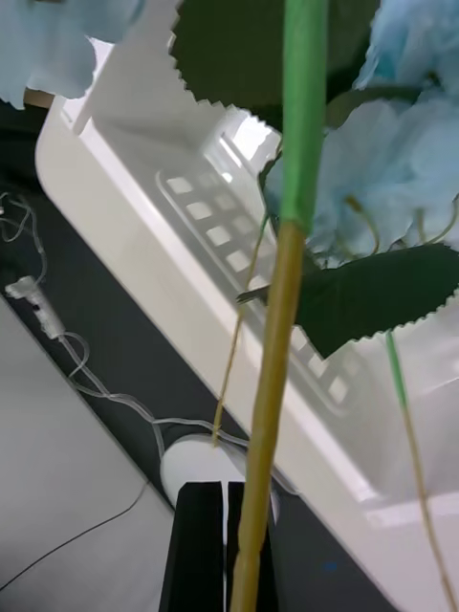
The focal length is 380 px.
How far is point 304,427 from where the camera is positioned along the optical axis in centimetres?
26.8

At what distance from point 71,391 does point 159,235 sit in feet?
5.912

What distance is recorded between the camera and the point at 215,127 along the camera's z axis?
32.6 cm

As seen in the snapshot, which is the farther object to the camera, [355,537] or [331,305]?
[355,537]

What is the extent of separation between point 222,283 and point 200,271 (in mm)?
18

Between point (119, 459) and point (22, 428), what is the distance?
0.454 m

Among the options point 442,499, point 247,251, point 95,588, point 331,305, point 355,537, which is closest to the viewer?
point 331,305

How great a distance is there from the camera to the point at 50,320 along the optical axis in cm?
180.6

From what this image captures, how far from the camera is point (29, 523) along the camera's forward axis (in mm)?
1380

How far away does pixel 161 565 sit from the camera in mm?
1592

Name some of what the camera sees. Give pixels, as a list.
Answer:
- blue flower stem [277,364]

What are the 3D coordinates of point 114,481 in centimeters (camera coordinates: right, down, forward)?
(-51.4, 79.7, 169.2)

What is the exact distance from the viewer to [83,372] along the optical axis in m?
1.829

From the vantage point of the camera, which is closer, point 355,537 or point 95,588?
point 355,537

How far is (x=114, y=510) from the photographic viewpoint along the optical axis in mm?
1607

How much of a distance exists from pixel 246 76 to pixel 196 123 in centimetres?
12.3

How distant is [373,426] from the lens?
0.962ft

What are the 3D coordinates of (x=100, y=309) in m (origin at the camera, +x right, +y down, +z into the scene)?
(-0.556, 0.014, 1.647)
